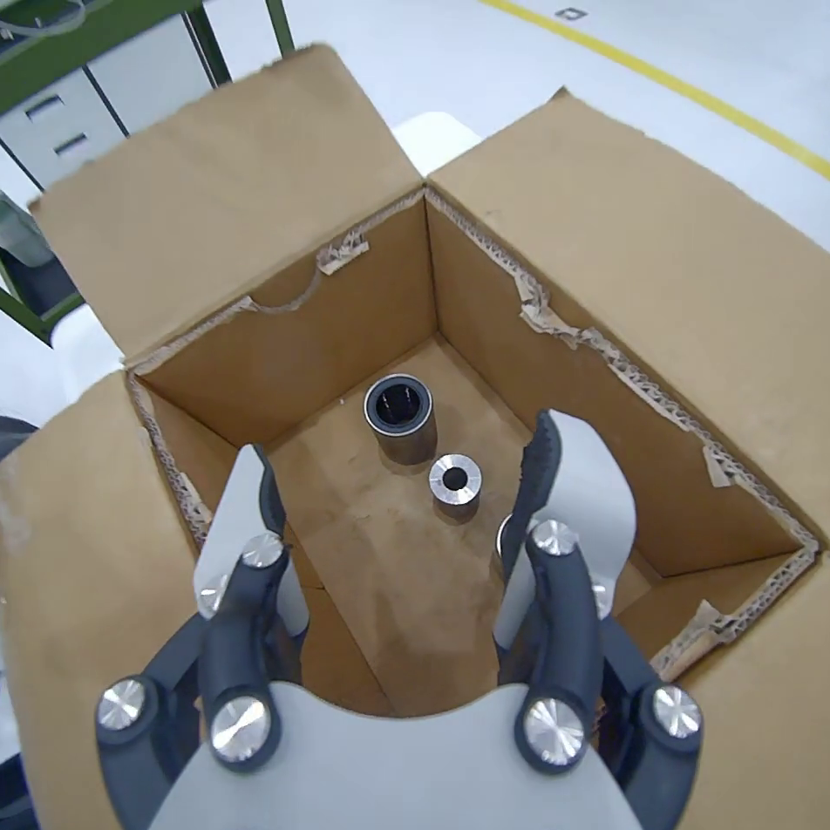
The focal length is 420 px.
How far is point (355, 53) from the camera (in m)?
1.821
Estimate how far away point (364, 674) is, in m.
0.288
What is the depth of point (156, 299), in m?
0.250
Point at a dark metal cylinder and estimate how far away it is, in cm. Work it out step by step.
Position in the image: (397, 404)
Endpoints: (393, 374), (406, 464)
Span in pixels = √((406 - 393)² + (464 - 374)²) = 91 px
Physical span ≈ 7.5 cm
Depth = focal length × physical span / span in pixels = 420 × 7.5 / 91 = 34.6 cm
